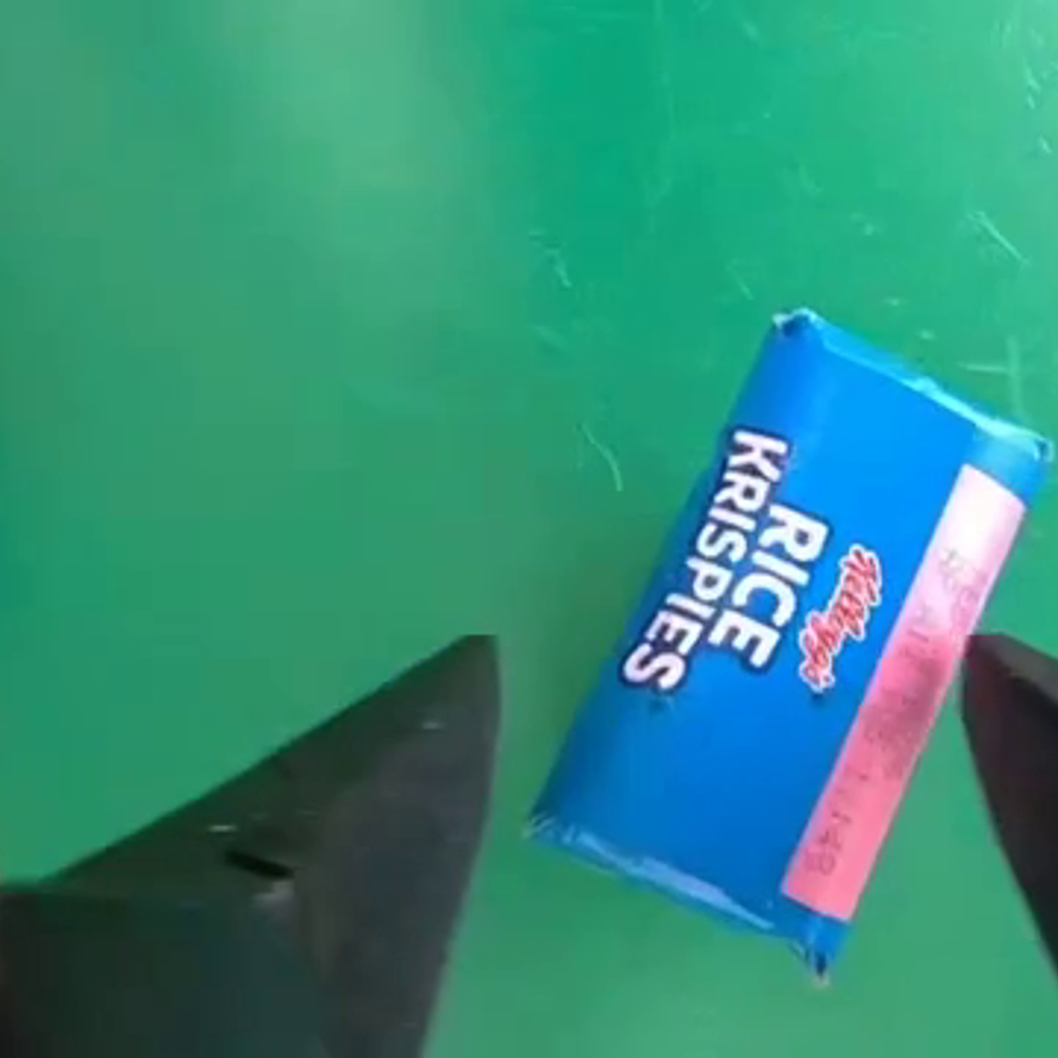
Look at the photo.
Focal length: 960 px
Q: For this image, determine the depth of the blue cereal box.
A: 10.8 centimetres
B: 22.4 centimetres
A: A: 10.8 centimetres
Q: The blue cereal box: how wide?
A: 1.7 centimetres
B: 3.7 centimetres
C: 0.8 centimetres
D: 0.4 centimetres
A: B: 3.7 centimetres
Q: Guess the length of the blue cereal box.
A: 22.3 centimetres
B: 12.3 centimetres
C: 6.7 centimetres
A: C: 6.7 centimetres
